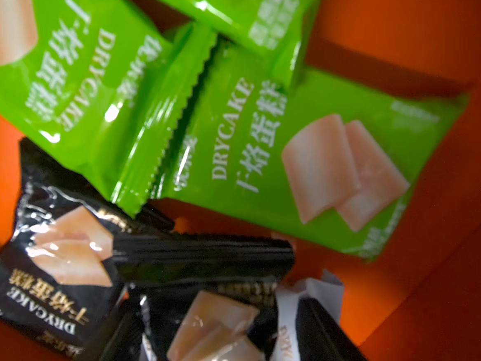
What's the depth to the black cookie seen at x=211, y=346? Give it in mm. Tell me briefly.
Depth: 79 millimeters.
In the left-right direction, how far is the black cookie seen at x=211, y=346 from the fingers? Give it in mm. Tell me briefly.
From here, 1 millimeter to the right.
